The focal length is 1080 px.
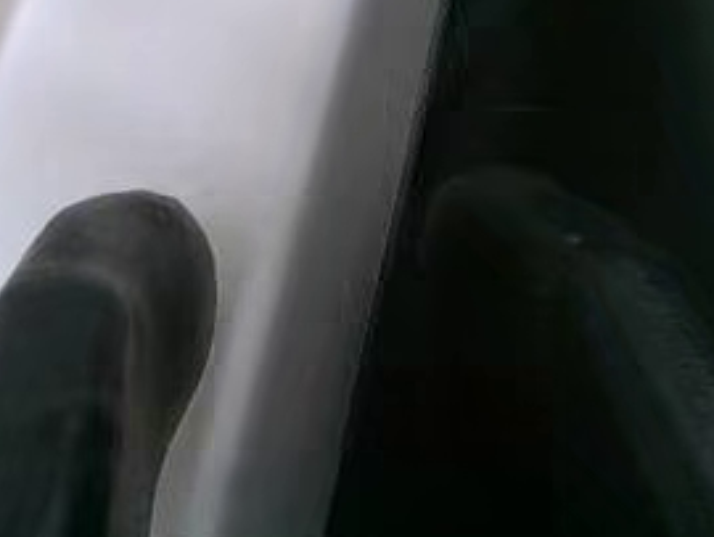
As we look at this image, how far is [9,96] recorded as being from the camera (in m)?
0.138

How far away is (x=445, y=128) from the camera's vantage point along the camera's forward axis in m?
0.104

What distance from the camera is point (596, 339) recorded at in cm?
7.3

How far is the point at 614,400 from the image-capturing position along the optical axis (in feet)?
0.229

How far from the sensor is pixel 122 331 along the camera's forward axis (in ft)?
0.229

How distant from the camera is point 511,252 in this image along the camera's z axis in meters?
0.088

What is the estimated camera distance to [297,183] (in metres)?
0.089

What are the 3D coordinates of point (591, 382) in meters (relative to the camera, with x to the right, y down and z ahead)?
(0.015, 0.007, 0.073)

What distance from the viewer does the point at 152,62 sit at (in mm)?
133

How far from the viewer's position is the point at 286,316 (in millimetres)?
88

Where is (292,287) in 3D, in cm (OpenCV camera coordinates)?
(-0.5, 0.1, 9.0)

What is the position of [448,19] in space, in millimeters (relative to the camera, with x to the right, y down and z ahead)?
(10, -28, 120)

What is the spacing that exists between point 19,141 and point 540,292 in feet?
0.259
